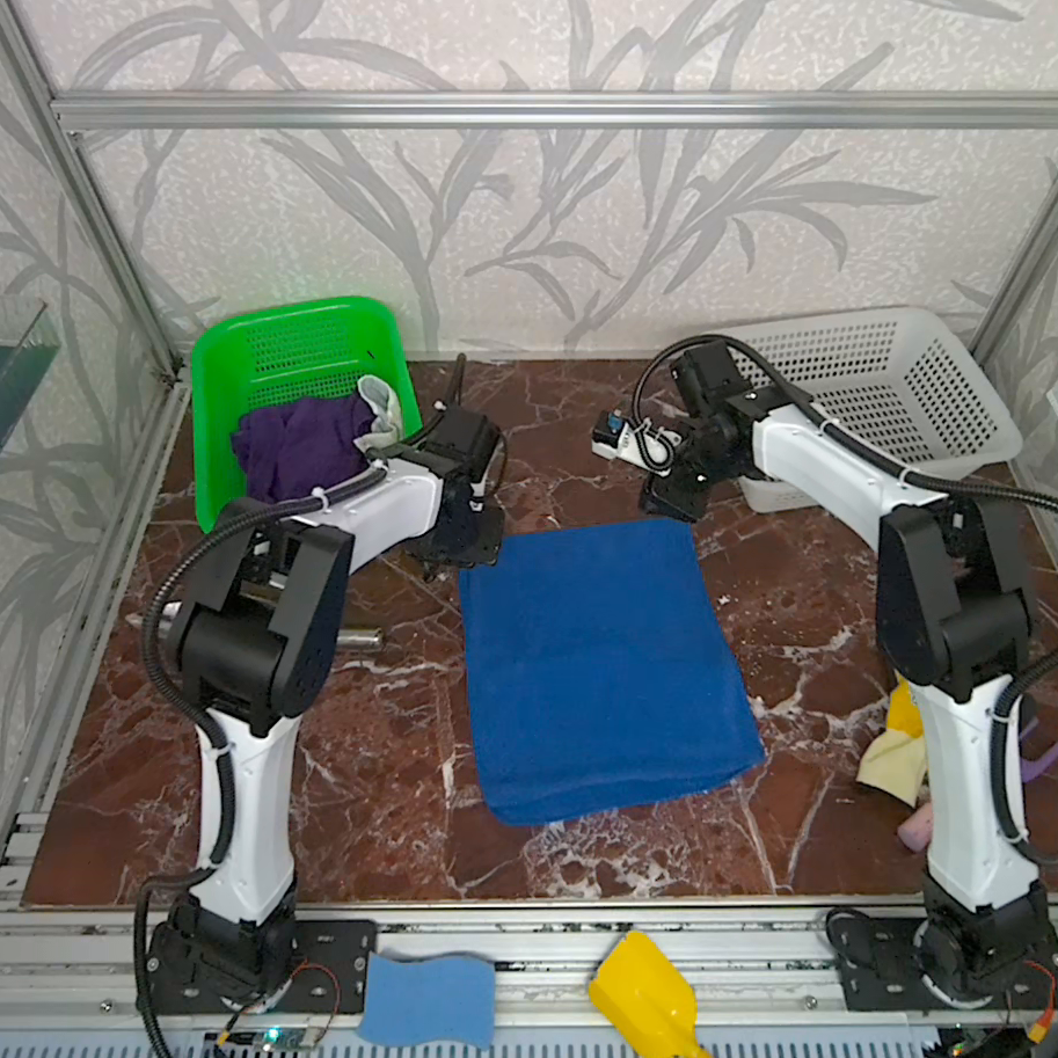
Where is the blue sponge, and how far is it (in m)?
(430, 997), 0.710 m
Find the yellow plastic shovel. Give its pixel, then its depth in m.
(644, 991), 0.728 m
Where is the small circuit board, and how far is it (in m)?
(276, 1051), 0.725 m
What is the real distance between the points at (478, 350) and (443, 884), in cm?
73.2
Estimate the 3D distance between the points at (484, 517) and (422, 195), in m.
0.43
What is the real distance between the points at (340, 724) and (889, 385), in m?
0.85
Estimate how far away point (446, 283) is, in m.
1.19
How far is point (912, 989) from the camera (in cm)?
73.7
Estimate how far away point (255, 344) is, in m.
1.18
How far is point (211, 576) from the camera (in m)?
0.56
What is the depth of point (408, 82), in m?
0.97
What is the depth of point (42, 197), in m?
0.99
